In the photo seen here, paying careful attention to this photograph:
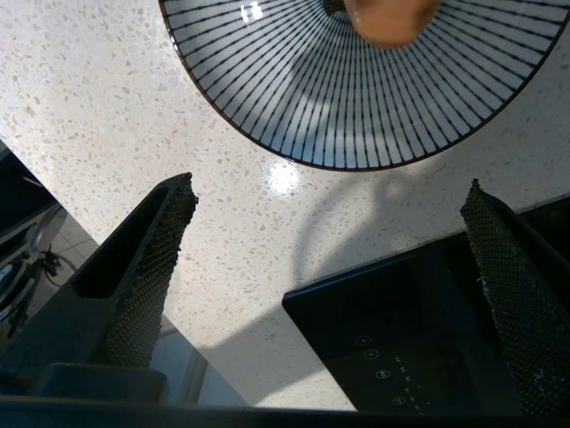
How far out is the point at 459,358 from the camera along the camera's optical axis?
12.44 inches

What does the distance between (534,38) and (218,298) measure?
0.854 feet

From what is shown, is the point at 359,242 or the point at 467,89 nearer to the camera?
the point at 467,89

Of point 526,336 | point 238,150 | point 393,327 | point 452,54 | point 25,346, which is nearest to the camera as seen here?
point 25,346

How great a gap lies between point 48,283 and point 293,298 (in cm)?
161.8

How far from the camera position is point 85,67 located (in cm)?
21.7

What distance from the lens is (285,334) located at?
0.323m

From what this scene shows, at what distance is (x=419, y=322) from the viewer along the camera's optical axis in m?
0.297

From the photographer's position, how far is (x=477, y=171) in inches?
9.14

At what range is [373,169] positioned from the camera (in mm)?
202

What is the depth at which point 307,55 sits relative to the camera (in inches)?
7.64

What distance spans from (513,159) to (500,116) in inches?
1.20

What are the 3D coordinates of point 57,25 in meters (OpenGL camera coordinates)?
(-0.122, 0.101, -0.205)

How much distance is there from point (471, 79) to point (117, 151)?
0.686 ft

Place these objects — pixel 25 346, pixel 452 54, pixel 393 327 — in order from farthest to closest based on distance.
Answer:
pixel 393 327 > pixel 452 54 > pixel 25 346

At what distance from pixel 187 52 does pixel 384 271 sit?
0.621 feet

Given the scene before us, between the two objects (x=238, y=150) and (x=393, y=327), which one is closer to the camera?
(x=238, y=150)

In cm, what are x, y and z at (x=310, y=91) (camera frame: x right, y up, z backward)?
(1.3, 6.5, -20.4)

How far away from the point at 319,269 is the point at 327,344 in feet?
0.247

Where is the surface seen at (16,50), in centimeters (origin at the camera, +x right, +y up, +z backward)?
(-15.0, 9.1, -21.4)

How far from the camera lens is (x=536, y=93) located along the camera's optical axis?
0.675ft

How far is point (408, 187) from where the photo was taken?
24.2 centimetres
